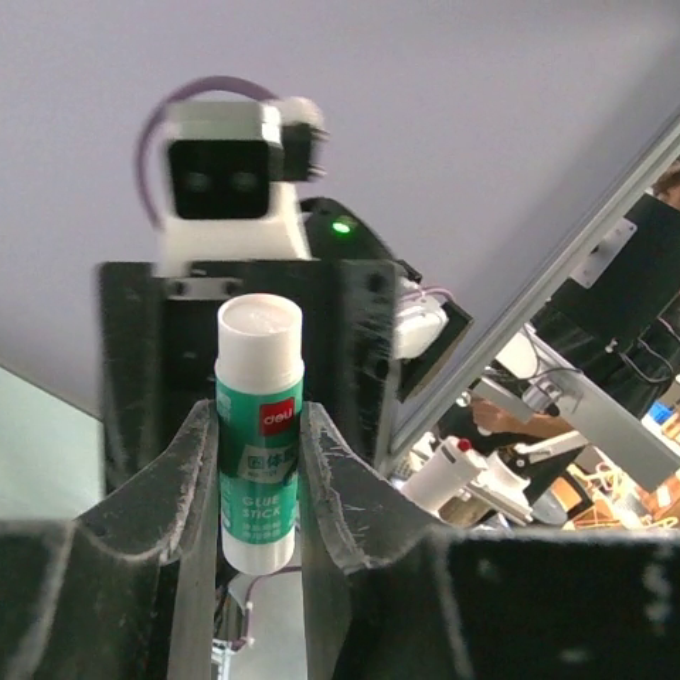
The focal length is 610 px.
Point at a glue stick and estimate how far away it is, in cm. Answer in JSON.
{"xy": [257, 369], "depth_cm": 12.0}
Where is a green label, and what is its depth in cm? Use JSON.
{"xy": [261, 417], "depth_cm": 12.4}
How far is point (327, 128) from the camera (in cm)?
76.6
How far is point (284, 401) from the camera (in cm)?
12.4
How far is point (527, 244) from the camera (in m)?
0.828
